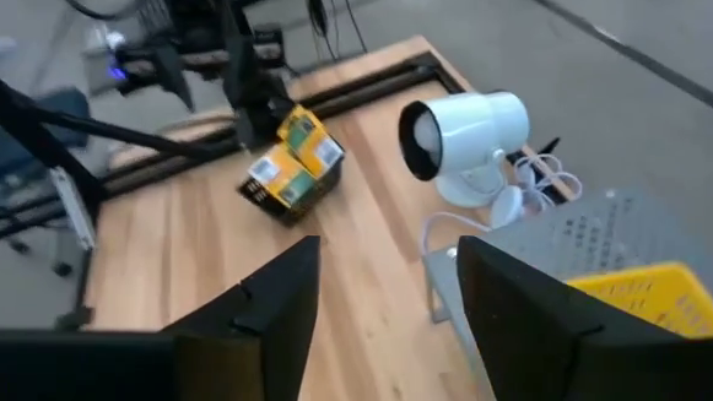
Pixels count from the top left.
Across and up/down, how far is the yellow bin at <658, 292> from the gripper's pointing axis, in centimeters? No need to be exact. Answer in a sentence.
The in-plane displacement from the gripper axis to the yellow bin at <658, 292> amounts to 21 centimeters right and 12 centimeters down.
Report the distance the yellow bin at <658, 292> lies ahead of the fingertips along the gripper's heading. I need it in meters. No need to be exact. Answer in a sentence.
Only counting the approach direction, the yellow bin at <658, 292> is forward of the fingertip plane by 0.15 meters.
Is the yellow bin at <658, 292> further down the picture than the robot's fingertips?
Yes.
